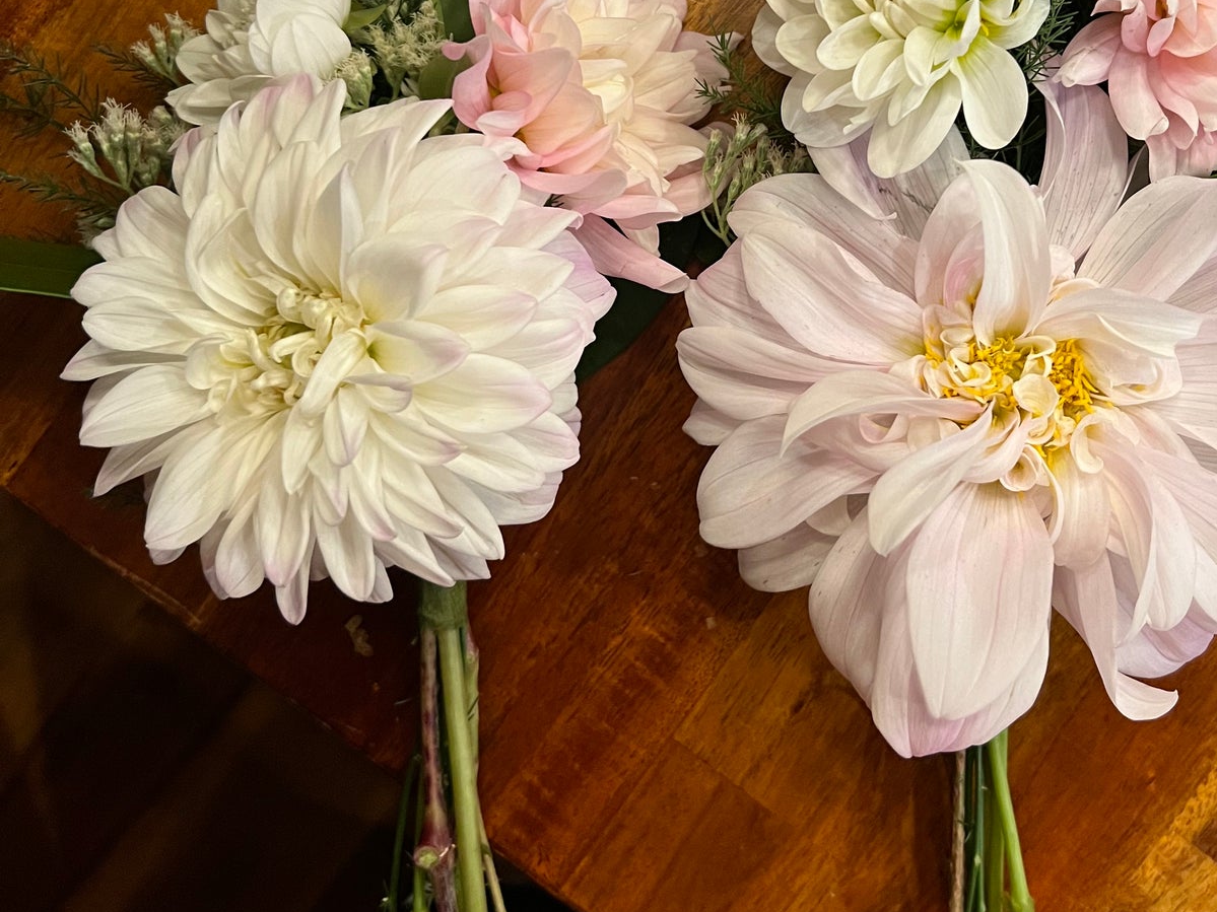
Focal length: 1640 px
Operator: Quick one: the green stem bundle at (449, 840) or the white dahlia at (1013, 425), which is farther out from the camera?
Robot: green stem bundle
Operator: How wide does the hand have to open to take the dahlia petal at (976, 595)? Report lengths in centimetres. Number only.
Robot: 2.5
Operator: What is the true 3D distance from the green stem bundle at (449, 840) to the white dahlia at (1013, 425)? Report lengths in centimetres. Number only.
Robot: 16.5
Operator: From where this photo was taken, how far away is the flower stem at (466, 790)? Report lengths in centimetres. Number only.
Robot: 35.5
